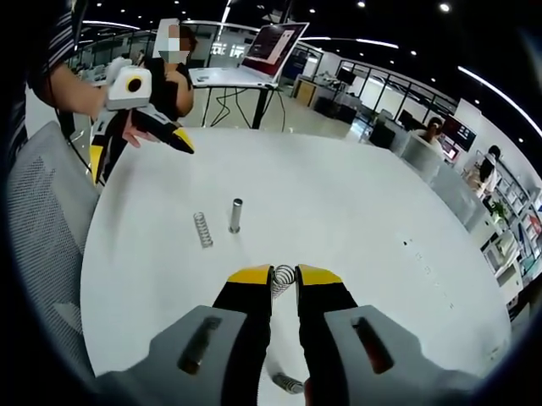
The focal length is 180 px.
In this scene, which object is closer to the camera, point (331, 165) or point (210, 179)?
point (210, 179)

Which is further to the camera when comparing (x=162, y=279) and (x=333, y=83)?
(x=333, y=83)

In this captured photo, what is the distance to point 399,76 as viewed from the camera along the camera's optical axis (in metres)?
3.568

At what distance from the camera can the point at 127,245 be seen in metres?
0.173

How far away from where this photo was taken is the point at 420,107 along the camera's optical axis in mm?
3433

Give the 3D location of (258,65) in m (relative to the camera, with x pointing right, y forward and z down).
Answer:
(-0.076, 0.564, -0.496)

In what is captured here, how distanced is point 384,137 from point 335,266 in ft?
14.522

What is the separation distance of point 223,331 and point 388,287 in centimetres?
30.6

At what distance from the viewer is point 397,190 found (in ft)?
1.921

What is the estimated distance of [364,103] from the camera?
4.589 m

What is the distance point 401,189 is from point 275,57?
2.300ft

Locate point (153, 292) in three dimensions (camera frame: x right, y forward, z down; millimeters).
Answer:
(-143, 146, 113)

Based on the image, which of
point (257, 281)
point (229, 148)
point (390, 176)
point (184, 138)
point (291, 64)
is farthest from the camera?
point (291, 64)

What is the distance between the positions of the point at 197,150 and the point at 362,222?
421 mm

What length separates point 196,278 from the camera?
0.596 feet

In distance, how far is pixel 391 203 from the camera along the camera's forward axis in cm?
48.8

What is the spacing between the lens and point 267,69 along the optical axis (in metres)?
0.522
